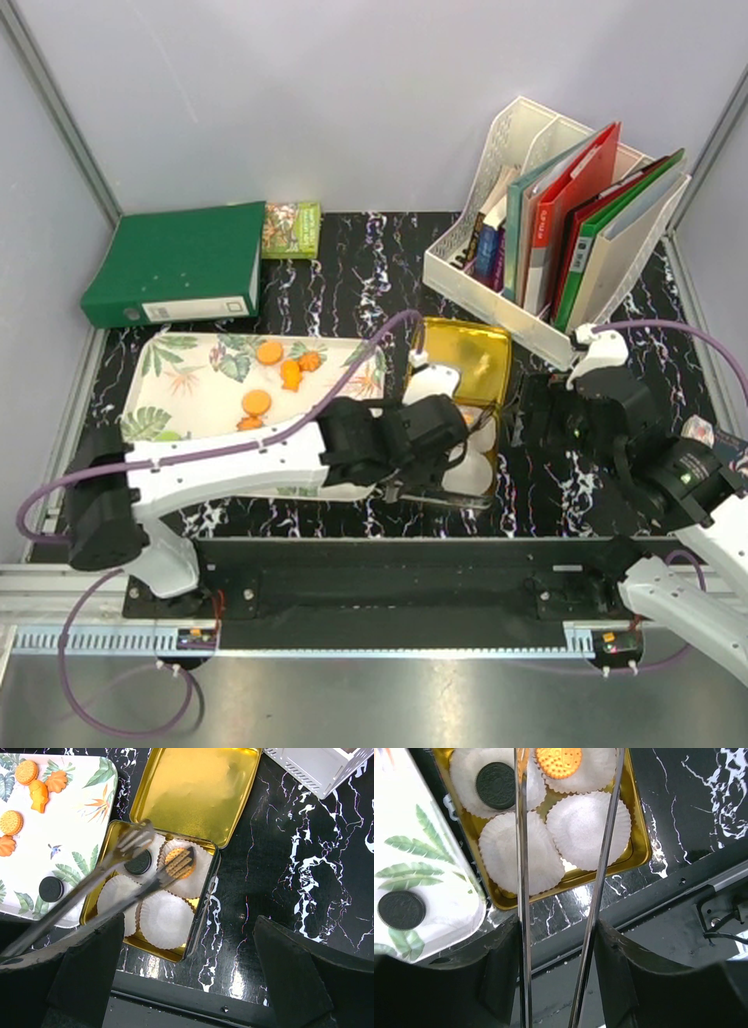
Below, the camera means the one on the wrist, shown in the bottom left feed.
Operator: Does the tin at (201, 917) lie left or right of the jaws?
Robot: For alignment with the tin at (201, 917), the direction of travel is right.
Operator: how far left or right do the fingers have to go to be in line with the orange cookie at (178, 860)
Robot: The horizontal offset in the image from the tool tip to the orange cookie at (178, 860) is 0.6 inches to the left.
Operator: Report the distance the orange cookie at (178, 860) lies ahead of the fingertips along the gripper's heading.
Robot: To be level with the orange cookie at (178, 860), the gripper must still advance 6.8 inches.
